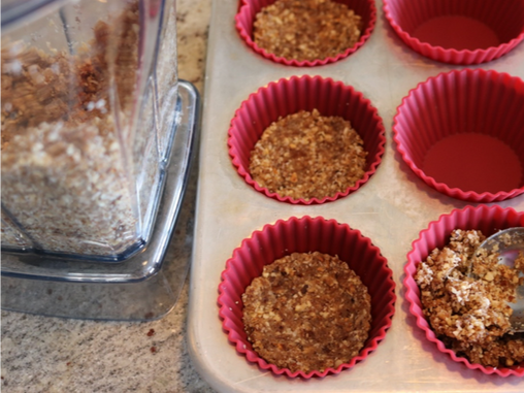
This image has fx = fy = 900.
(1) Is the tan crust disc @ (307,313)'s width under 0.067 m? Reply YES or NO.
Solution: YES.
